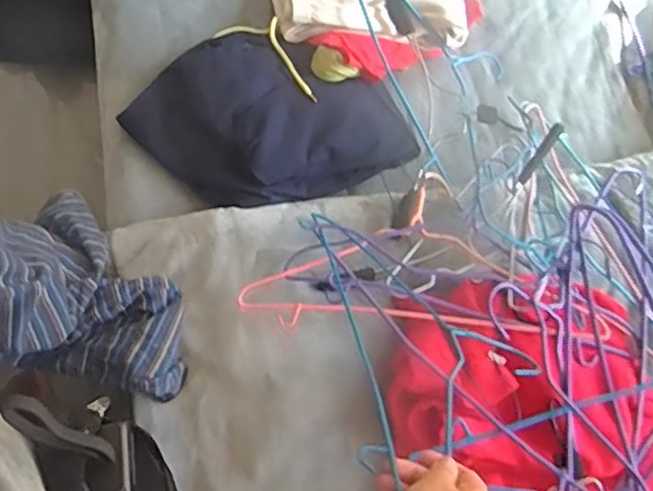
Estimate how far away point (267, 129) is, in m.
0.879
